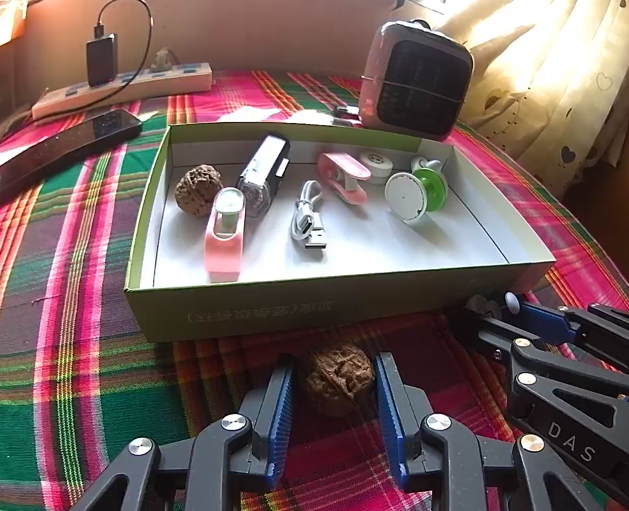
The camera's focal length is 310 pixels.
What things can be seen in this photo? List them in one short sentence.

There are two walnuts, an open box, a white USB cable, pink and green-and-white small items, a phone, a power strip, a charger, a dark-fronted device, a curtain, a tablecloth and black gripper arms.

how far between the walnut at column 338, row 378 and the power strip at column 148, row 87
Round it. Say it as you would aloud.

thirty-nine centimetres

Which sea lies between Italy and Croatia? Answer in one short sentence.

The Adriatic Sea lies between Italy and Croatia.

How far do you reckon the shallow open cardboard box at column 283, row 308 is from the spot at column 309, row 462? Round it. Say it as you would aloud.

six centimetres

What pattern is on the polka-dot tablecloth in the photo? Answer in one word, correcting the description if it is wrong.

Plaid

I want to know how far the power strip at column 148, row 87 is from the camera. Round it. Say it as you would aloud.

thirty-one centimetres

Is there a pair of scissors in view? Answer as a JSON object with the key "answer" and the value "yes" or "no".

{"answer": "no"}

